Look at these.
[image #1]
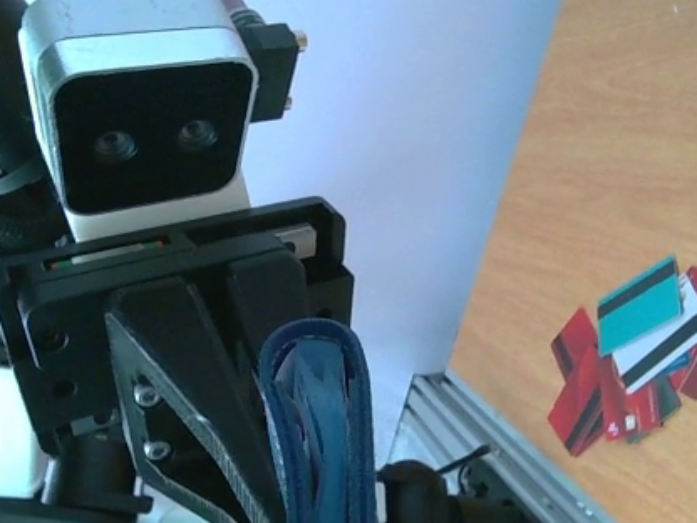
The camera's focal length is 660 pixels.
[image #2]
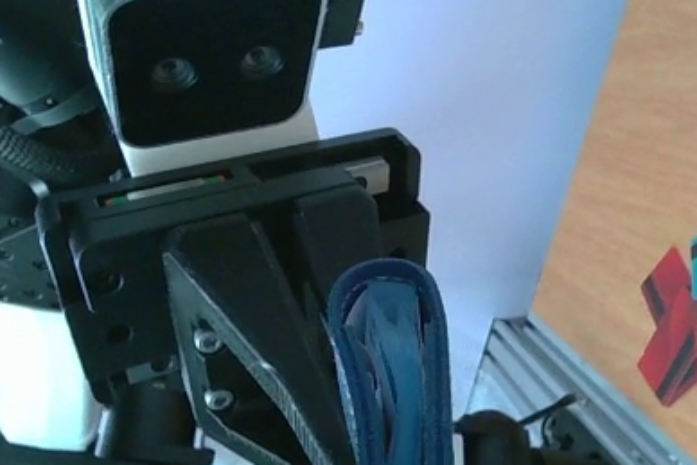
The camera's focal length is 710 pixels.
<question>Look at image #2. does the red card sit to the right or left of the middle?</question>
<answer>right</answer>
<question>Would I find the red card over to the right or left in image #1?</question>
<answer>right</answer>
